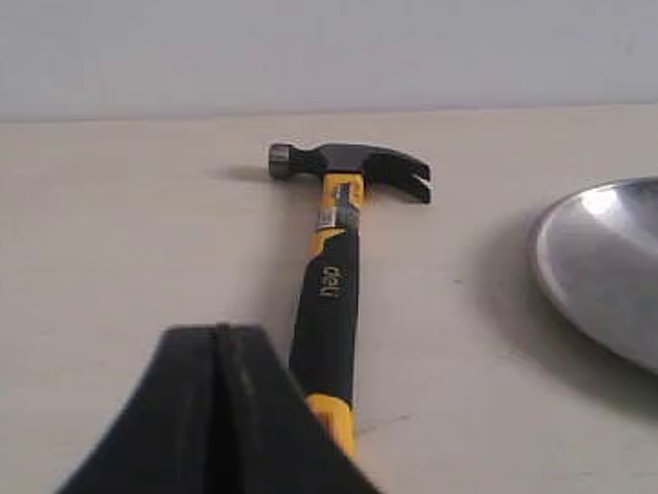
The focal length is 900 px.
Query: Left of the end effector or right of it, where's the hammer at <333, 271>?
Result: right
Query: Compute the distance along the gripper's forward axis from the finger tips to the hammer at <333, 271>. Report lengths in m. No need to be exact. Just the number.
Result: 0.30
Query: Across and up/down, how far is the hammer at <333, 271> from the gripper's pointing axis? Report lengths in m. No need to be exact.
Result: right: 0.06; down: 0.14
